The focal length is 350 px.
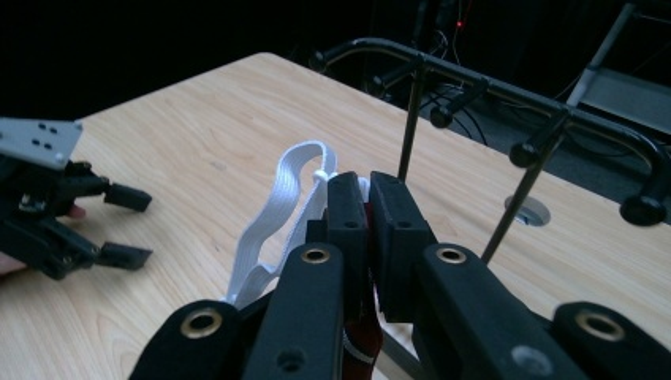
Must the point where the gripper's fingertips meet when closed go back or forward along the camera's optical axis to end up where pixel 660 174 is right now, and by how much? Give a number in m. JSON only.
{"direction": "forward", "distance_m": 0.028}

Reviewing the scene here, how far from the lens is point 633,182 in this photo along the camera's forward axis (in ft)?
4.53

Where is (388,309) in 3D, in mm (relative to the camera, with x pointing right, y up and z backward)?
(13, -28, -81)

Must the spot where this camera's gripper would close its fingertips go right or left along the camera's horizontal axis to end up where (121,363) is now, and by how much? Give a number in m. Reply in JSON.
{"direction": "left", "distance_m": 0.172}

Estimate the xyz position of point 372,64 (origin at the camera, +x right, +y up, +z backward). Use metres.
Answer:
(0.153, 0.509, -1.392)

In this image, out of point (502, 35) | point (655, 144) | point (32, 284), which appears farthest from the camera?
point (502, 35)

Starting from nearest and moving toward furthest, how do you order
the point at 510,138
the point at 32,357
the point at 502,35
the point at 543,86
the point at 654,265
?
the point at 32,357
the point at 654,265
the point at 502,35
the point at 510,138
the point at 543,86

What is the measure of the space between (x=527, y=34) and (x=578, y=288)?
1289mm

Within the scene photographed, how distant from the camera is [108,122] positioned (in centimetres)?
49.1

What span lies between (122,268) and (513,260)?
1.196 ft

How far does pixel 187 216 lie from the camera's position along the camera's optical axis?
0.37 m

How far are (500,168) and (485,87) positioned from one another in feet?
0.90

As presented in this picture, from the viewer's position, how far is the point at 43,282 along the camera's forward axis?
30.7cm

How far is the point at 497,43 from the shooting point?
146.4 cm

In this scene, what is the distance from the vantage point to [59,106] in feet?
3.23

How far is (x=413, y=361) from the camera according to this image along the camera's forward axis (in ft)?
0.79

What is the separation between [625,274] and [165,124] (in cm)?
57.4

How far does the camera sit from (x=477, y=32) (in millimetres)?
1649

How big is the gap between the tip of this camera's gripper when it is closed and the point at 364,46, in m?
0.16

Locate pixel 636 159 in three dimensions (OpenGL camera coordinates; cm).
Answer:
(132.2, 13.4, -149.4)

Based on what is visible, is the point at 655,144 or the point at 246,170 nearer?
the point at 655,144

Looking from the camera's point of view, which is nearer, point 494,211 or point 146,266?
point 146,266

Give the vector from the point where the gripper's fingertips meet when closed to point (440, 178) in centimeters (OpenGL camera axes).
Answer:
(12.1, 2.1, -31.0)

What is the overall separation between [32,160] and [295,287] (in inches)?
10.52

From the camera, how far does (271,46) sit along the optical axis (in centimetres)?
150.6

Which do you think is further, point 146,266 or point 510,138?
point 510,138

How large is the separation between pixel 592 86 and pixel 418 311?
1629mm
